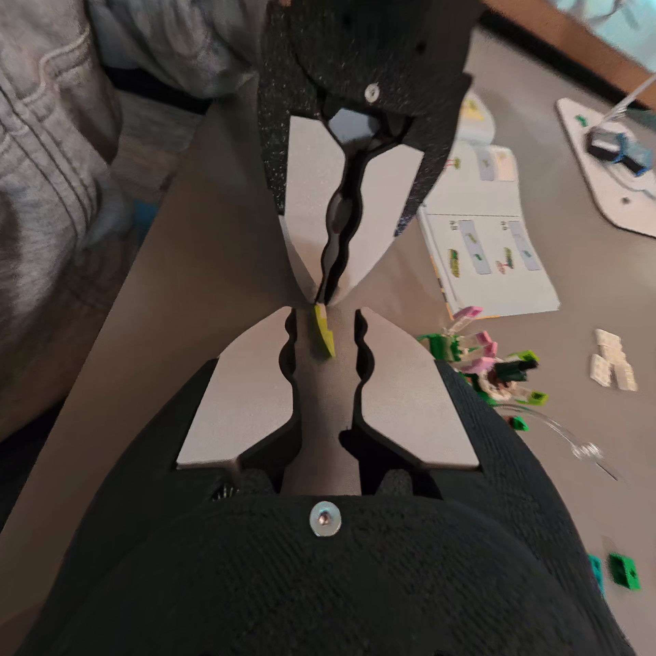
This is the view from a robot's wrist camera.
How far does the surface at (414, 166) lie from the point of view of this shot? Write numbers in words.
One hundred thirty-three millimetres

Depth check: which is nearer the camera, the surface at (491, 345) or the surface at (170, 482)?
The surface at (170, 482)

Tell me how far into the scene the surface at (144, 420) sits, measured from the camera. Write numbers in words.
One hundred thirty-two millimetres

